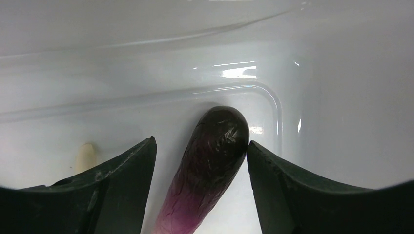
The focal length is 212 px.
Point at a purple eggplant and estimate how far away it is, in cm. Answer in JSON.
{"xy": [210, 165], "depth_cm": 13.6}
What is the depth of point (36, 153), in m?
0.165
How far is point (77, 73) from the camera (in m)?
0.153
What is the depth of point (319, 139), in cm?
19.9
